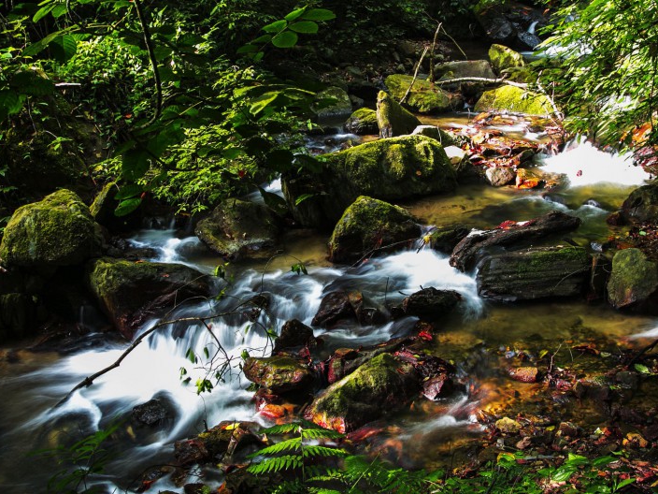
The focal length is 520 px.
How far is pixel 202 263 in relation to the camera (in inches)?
307

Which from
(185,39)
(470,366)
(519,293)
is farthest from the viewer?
(519,293)

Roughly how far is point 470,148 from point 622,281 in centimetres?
550

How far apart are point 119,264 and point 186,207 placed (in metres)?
2.03

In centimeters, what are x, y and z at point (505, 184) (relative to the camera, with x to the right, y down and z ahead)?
(312, -110, 914)

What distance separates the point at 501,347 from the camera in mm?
5236

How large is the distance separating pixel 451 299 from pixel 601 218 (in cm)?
313

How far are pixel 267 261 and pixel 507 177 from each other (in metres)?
4.57

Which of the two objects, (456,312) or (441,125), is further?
(441,125)

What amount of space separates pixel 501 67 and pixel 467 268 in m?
10.7

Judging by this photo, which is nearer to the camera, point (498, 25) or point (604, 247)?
point (604, 247)

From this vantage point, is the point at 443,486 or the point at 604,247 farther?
the point at 604,247

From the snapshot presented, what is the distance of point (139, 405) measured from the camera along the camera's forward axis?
209 inches

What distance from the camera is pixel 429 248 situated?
723 centimetres

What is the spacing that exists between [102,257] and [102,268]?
429mm

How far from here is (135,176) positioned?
4.54 ft

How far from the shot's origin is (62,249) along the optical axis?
6747 millimetres

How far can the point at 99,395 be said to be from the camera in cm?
565

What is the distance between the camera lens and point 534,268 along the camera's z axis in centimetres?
602

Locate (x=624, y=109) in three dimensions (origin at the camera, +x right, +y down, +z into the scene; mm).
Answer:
(3180, -1471, 5489)

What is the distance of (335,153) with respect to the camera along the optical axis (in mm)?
8833

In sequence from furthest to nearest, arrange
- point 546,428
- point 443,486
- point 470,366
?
point 470,366, point 546,428, point 443,486

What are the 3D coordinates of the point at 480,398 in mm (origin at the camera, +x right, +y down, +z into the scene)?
(1349, 1339, 4590)
